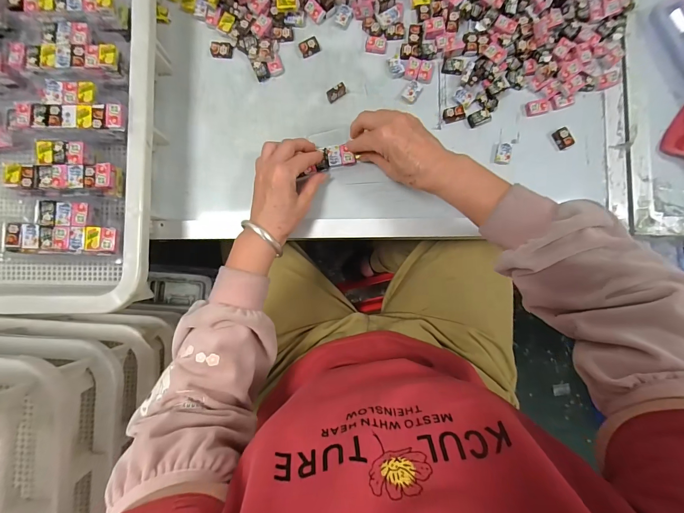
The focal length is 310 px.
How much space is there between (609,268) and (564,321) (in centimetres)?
5.7

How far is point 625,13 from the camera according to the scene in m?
0.40

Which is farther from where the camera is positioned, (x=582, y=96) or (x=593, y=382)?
(x=582, y=96)

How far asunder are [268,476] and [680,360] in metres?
0.27

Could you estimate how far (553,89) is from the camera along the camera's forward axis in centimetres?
40.1

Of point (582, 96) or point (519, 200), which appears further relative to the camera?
point (582, 96)

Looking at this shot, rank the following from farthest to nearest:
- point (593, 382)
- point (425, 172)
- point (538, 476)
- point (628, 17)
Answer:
point (628, 17) → point (425, 172) → point (593, 382) → point (538, 476)

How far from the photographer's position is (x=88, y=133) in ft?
1.15

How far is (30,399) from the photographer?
0.848 feet

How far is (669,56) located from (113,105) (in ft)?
2.21

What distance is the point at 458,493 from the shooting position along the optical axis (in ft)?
0.62

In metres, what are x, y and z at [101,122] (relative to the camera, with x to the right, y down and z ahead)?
(-0.266, -0.148, 0.345)

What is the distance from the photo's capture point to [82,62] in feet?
1.15

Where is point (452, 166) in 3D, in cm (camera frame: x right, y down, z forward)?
(11.3, -9.2, 32.0)

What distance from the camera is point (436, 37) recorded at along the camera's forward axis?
1.340 ft

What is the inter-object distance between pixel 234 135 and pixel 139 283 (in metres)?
0.22

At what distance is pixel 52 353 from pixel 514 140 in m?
0.58

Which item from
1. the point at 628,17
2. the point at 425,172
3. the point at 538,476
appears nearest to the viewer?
the point at 538,476

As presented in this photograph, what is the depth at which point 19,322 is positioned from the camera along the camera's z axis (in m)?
0.38

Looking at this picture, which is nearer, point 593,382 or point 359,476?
point 359,476

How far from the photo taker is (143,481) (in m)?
0.22

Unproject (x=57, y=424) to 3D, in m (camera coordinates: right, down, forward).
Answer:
(-0.243, 0.144, 0.267)

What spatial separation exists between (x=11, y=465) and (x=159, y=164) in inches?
13.14
